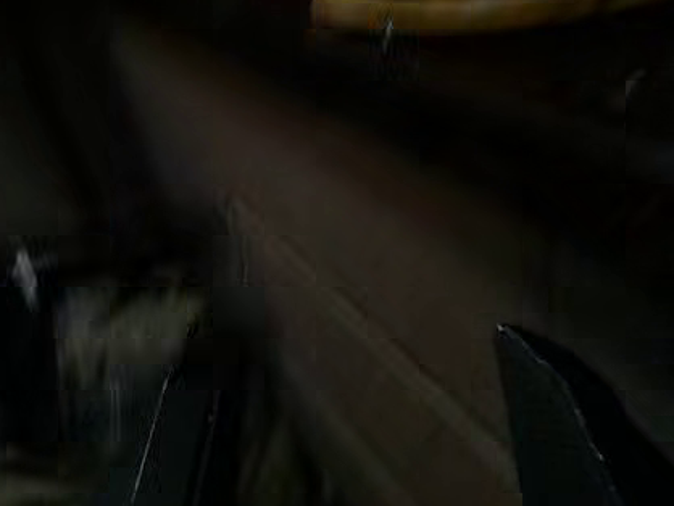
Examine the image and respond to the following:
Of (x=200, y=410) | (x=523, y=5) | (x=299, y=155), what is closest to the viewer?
(x=200, y=410)

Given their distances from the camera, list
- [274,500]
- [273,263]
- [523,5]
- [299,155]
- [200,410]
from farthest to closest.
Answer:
1. [274,500]
2. [273,263]
3. [299,155]
4. [523,5]
5. [200,410]

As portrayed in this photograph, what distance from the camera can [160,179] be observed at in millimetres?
1033

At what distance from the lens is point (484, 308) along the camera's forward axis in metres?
0.34

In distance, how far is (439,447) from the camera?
19.03 inches

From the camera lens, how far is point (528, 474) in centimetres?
9.7

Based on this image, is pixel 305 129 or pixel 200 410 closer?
pixel 200 410

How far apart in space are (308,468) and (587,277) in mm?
782

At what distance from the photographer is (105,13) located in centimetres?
85.8

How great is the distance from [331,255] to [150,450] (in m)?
0.43

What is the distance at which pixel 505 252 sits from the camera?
0.30 metres

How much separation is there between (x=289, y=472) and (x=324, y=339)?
385 millimetres

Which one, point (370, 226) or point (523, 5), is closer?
point (523, 5)

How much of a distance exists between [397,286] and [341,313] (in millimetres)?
133

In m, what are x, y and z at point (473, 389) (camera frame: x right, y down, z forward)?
(0.081, 0.081, 0.393)

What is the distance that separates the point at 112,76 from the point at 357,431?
0.68m

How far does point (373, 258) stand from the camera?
0.44 m

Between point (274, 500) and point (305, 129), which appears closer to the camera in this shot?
point (305, 129)

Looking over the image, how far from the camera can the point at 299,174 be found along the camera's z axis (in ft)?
1.61

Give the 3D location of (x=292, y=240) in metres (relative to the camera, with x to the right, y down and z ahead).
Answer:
(-0.039, -0.011, 0.574)

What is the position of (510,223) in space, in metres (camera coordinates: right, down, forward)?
(0.074, -0.013, 0.283)

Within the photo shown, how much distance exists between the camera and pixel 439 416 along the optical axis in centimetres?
45.6
